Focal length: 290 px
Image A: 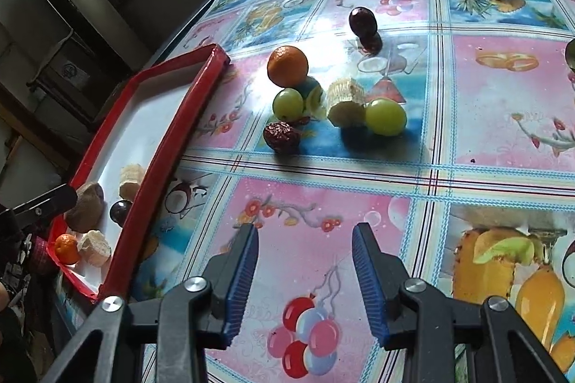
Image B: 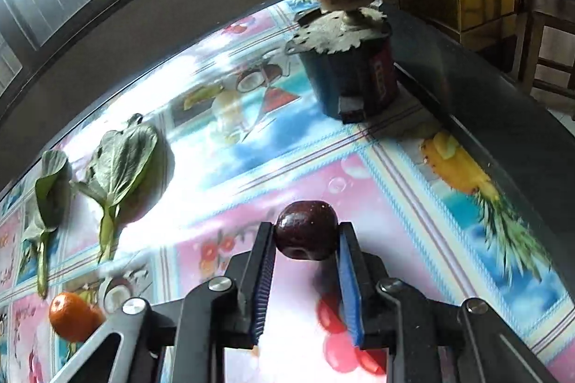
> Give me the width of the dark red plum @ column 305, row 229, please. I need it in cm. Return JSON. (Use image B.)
{"estimate_cm": 2.6}
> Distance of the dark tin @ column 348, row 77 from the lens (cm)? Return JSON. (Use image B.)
{"estimate_cm": 15.0}
